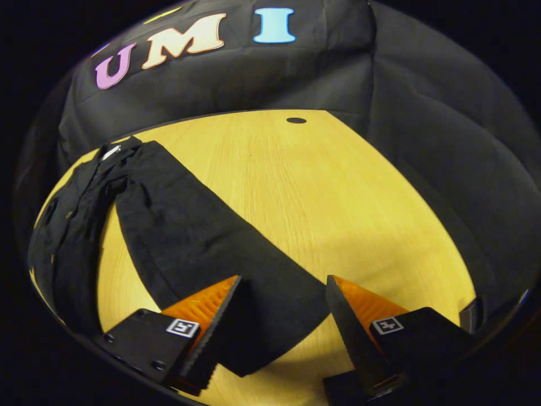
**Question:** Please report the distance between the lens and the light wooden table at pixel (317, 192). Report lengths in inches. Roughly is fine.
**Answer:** About 9 in

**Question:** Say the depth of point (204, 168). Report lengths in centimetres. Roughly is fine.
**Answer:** About 27 cm

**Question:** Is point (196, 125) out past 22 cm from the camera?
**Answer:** Yes

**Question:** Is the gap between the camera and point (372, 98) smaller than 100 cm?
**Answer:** Yes

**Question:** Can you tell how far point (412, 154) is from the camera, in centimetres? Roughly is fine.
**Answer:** About 51 cm

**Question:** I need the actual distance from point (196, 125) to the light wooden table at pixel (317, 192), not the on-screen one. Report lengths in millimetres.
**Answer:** About 452 mm

